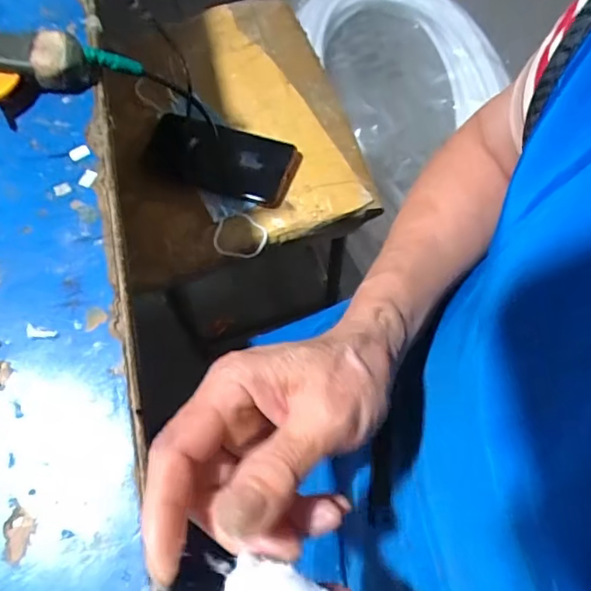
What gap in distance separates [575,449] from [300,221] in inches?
17.29

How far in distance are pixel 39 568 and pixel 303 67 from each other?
0.584m

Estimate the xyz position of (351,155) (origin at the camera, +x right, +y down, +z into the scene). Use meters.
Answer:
(0.066, -0.165, 0.604)

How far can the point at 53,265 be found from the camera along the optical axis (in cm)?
30.5

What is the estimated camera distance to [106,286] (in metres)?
0.300

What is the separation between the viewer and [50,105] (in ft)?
1.150

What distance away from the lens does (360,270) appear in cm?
102.7

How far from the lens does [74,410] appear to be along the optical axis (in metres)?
0.274

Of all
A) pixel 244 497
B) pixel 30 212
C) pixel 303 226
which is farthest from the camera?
pixel 303 226

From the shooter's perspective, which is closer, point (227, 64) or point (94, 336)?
point (94, 336)

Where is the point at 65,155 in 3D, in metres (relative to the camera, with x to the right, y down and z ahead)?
(-0.152, -0.092, 0.336)

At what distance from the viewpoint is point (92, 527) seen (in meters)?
0.252

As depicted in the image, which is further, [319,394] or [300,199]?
[300,199]

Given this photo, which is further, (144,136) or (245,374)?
(144,136)

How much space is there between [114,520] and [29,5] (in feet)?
1.240

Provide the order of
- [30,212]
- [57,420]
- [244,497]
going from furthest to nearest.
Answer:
[30,212] > [57,420] > [244,497]

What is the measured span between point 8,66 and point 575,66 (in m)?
0.334

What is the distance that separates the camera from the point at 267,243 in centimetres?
56.0

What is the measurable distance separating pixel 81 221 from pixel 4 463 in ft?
0.475

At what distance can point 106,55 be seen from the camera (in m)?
0.357

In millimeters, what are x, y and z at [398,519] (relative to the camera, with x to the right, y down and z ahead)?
(52, 114, 260)

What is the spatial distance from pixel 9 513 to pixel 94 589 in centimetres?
5.8

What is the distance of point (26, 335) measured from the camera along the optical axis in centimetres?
28.5
